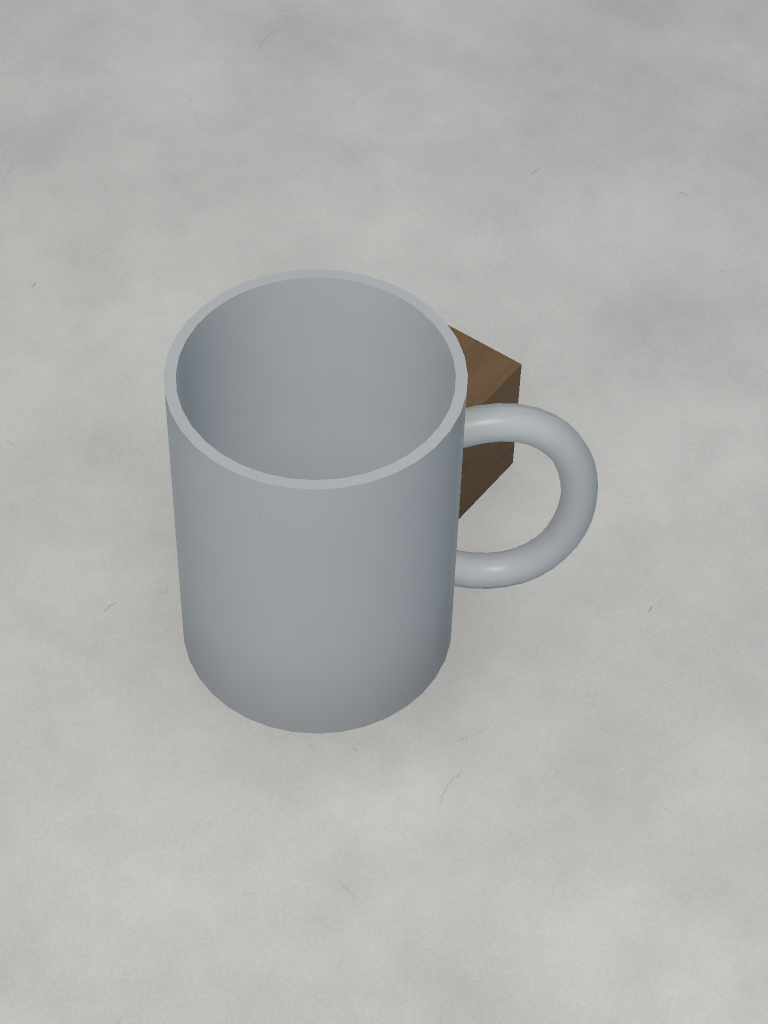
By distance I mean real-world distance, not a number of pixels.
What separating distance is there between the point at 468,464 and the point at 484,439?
0.077 metres

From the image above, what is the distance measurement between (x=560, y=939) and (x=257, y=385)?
0.168 metres

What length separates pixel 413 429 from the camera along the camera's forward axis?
0.641m

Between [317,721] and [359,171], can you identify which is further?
[359,171]

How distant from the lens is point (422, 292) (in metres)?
0.755

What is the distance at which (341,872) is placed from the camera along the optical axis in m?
0.614

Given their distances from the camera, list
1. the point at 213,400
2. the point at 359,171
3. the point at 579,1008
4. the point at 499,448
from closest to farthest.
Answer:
the point at 579,1008 → the point at 213,400 → the point at 499,448 → the point at 359,171

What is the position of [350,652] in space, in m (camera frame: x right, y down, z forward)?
(-0.009, 0.037, 0.617)

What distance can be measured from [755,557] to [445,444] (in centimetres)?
14.4

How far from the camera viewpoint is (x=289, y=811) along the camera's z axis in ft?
2.055

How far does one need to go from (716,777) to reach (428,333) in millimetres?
144

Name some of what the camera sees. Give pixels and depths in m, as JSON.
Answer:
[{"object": "mug", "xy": [347, 554], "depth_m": 0.586}]

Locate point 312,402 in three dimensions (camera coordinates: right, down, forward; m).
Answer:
(-0.020, -0.030, 0.649)

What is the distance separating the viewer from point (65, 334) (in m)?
0.740

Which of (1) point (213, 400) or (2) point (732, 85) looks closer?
(1) point (213, 400)

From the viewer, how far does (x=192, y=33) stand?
83.9 centimetres

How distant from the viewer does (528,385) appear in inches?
28.72

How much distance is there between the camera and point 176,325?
0.744 m
